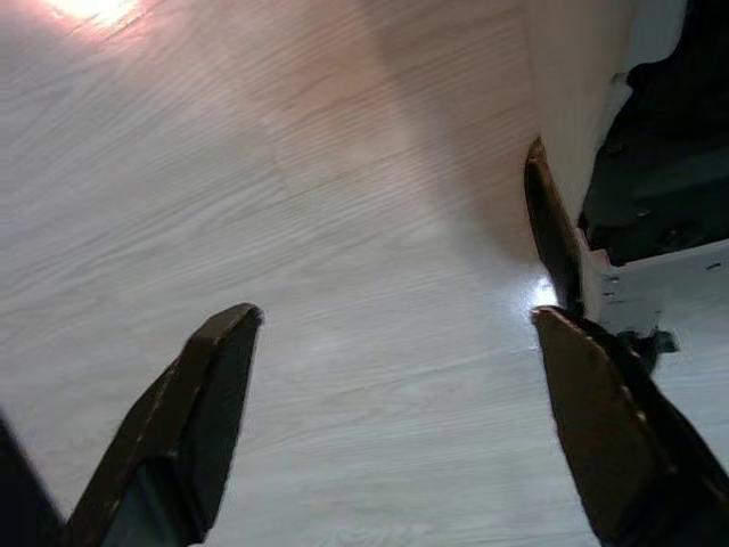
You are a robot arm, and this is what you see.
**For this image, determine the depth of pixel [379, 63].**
Its depth is about 41.7 centimetres.

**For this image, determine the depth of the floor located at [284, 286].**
Its depth is about 52.2 centimetres.

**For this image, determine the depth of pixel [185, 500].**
Its depth is about 6.9 centimetres.

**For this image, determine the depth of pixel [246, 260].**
Its depth is about 51.8 centimetres.

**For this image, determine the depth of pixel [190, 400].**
Its depth is about 7.1 centimetres.

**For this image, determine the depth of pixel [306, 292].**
Its depth is about 52.1 centimetres.

